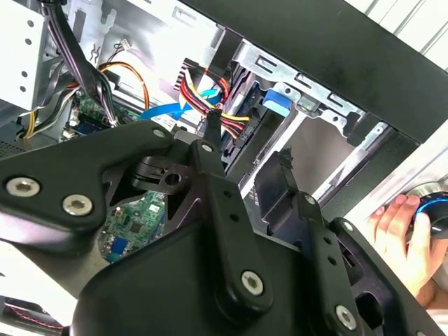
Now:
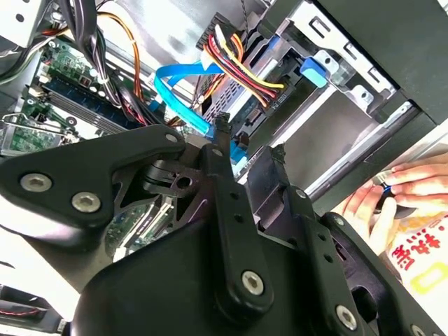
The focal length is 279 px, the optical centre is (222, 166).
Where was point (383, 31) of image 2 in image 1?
[329, 59]
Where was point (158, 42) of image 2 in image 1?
[166, 80]
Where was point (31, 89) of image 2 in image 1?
[64, 132]
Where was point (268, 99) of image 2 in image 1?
[238, 131]
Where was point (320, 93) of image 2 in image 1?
[291, 120]
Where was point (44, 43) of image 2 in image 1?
[72, 93]
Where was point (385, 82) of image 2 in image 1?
[349, 106]
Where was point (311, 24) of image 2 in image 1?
[257, 62]
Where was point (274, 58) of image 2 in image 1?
[241, 93]
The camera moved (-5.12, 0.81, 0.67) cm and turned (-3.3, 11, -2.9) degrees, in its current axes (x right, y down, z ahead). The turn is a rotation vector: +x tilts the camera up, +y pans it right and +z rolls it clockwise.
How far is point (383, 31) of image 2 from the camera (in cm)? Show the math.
In image 1: (329, 59)
Lens distortion: small
With the camera's turn undone = (329, 59) rotated by (3.3, -11, 2.9) degrees = (278, 51)
Disparity in x = 278 - 383 = -105 px
Pixels from centre = 278 - 222 = 56 px
Depth = (focal length · move right - pixels from centre · move ahead) / disparity = (279 · (-5.12) - 56 · 0.67) / (-105) = (-1428.48 - 37.52) / (-105) = -1466 / (-105) = 14.0 cm
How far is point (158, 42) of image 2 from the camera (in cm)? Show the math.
In image 1: (166, 80)
Lens distortion: small
With the camera's turn undone = (166, 80) rotated by (3.3, -11, 2.9) degrees = (111, 52)
Disparity in x = 111 - 158 = -47 px
Pixels from centre = 111 - 222 = -111 px
Depth = (focal length · move right - pixels from centre · move ahead) / disparity = (279 · (-5.12) - (-111) · 0.67) / (-47) = (-1428.48 - (-74.37)) / (-47) = -1354.11 / (-47) = 28.8 cm
